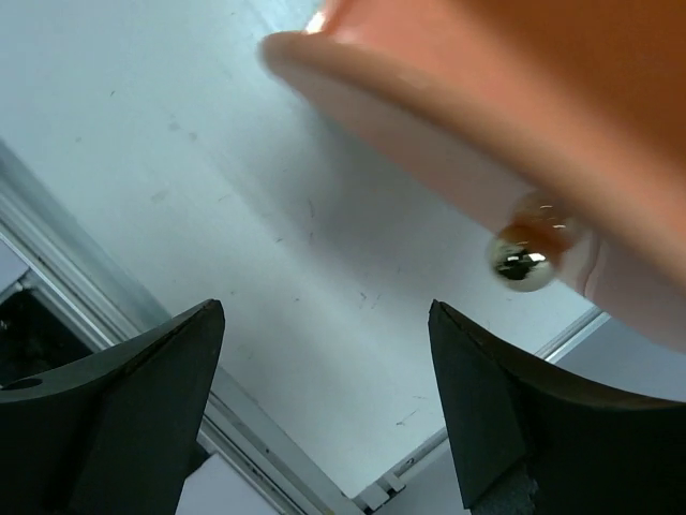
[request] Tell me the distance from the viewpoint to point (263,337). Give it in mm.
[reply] 349 mm.
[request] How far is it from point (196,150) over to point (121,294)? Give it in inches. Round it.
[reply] 5 in.
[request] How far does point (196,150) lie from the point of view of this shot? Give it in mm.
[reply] 314 mm.
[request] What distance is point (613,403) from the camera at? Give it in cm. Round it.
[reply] 6 cm.
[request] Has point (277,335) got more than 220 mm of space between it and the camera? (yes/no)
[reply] Yes.
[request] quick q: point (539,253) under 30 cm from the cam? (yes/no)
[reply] Yes.
